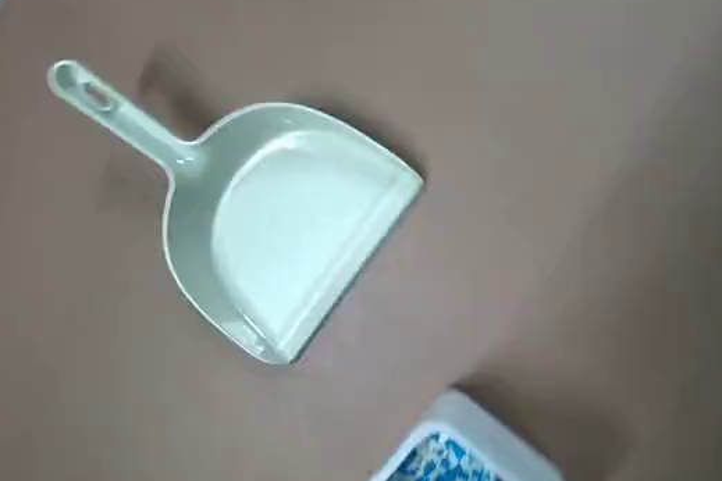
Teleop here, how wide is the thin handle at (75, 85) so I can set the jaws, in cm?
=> The span of the thin handle at (75, 85) from edge to edge is 3.0 cm.
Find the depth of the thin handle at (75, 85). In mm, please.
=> The distance from the camera to the thin handle at (75, 85) is 455 mm.
